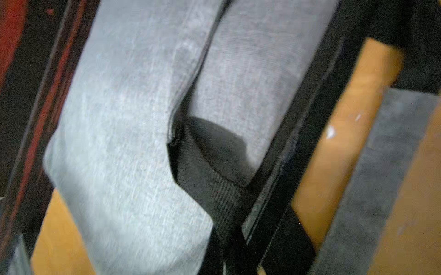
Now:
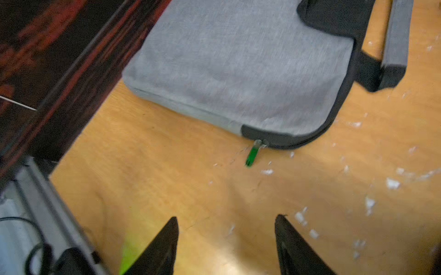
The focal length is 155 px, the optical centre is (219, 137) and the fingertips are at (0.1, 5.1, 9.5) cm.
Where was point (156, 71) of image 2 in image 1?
[63, 165]
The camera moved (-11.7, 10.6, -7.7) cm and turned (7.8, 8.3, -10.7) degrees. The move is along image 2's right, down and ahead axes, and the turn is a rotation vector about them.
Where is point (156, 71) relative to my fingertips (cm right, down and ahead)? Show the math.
Same point in image 1: (63, 165)
Lens distortion: small
Without the rotation = (63, 165) rotated by (-7.8, -8.3, 10.7) degrees = (-1, 156)
Disparity in x = -1 - 156 = -157 px
Pixels from centre = -1 - 219 = -220 px
Depth = (focal length * move right - pixels from centre * move ahead) / disparity = (155 * (-11.7) - (-220) * (-7.7)) / (-157) = (-1813.5 - 1694) / (-157) = -3507.5 / (-157) = 22.3 cm
Right of the camera ~ -9.2 cm
Down from the camera ~ -8.8 cm
Offset = (right, down, depth) - fingertips = (-9.2, -8.8, 22.3) - (0.1, 5.1, 9.5) = (-9.3, -13.9, 12.8) cm
Between the fingers? no
